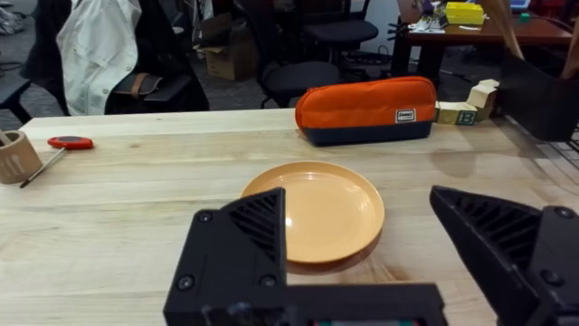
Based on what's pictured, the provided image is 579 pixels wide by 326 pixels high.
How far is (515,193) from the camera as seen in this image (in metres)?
0.444

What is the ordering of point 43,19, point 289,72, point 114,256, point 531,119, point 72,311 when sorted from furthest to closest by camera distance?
point 289,72 → point 43,19 → point 531,119 → point 114,256 → point 72,311

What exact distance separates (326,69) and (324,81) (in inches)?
7.26

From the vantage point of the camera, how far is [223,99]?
100.96 inches

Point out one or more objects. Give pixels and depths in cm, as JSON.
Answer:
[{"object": "plate", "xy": [316, 210], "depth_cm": 42.6}]

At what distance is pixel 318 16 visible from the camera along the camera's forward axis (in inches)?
100.47

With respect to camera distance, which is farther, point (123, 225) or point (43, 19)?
point (43, 19)

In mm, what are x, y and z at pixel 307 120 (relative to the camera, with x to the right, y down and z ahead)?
(33, -74, 536)

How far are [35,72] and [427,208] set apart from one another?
1530 mm

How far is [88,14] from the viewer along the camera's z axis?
45.35 inches

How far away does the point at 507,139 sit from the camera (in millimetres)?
552

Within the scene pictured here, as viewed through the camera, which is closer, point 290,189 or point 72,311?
point 72,311

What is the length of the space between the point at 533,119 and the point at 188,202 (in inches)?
20.43

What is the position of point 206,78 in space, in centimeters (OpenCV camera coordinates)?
(-71.1, -78.0, 292.3)

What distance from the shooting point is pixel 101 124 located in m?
0.648

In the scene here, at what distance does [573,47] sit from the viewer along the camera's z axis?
377mm

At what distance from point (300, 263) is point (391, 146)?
0.286m

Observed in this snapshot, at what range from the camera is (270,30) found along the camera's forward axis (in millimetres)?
1873
